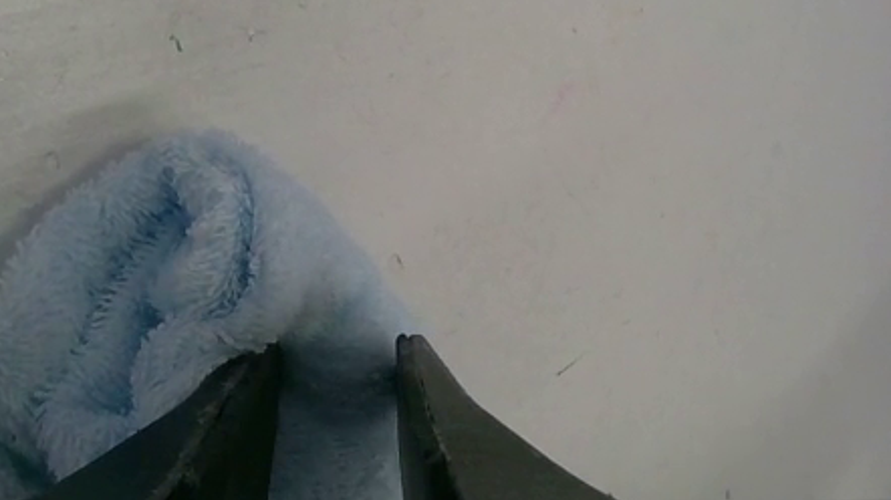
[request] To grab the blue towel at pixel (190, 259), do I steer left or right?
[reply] Left!
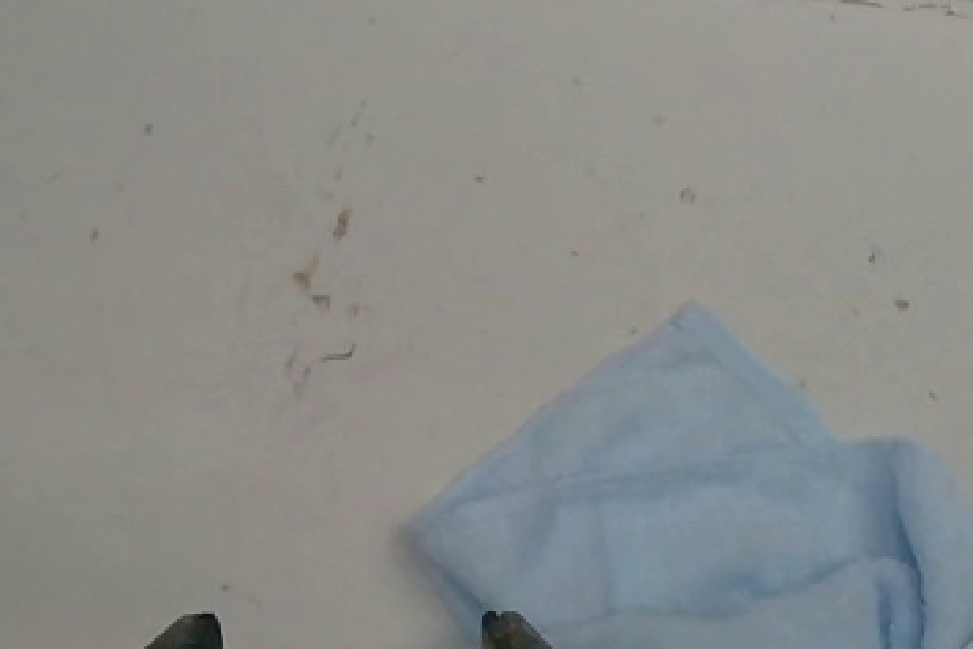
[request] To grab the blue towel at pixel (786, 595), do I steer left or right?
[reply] Right!
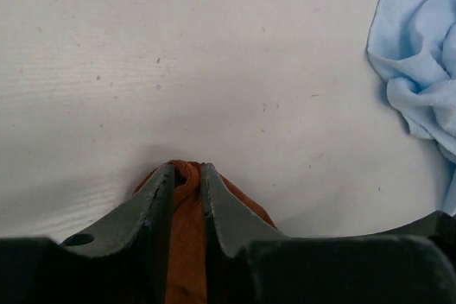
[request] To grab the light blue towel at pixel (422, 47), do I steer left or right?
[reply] Right!
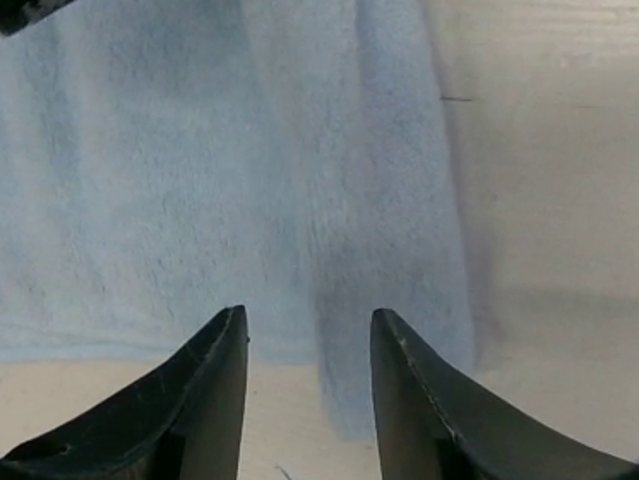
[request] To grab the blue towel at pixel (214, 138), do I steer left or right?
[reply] Left!
